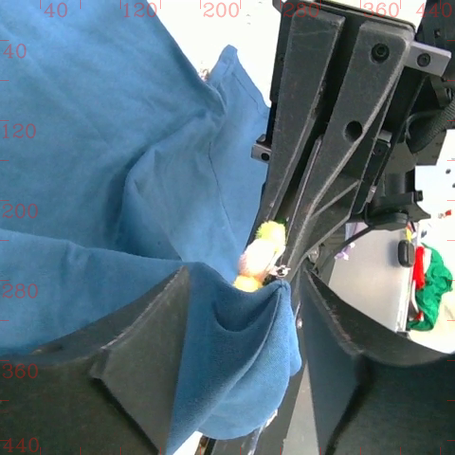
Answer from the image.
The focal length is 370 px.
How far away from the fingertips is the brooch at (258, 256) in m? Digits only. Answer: 0.011
